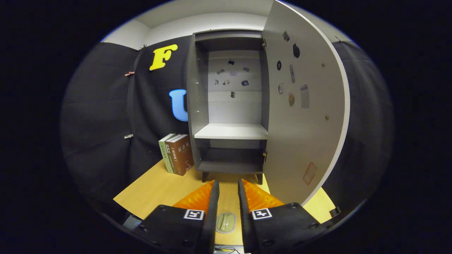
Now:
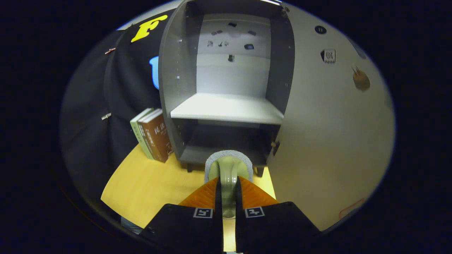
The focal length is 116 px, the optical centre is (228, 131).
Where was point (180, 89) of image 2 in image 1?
[200, 119]
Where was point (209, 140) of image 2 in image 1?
[220, 157]
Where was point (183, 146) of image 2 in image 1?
[200, 160]
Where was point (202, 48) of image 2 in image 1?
[211, 86]
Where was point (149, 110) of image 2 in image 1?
[173, 134]
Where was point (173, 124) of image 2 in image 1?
[195, 143]
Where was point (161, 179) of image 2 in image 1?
[180, 186]
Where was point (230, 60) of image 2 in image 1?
[232, 96]
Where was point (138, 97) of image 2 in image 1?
[160, 124]
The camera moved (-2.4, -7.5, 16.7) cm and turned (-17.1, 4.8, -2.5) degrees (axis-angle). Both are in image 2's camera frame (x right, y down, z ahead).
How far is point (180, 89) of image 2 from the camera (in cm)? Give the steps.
In image 1: (200, 119)
Lens distortion: too large to triangulate
Estimated depth ≈ 34.9 cm
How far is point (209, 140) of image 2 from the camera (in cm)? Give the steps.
In image 1: (220, 157)
Lens distortion: too large to triangulate
Estimated depth ≈ 50.6 cm
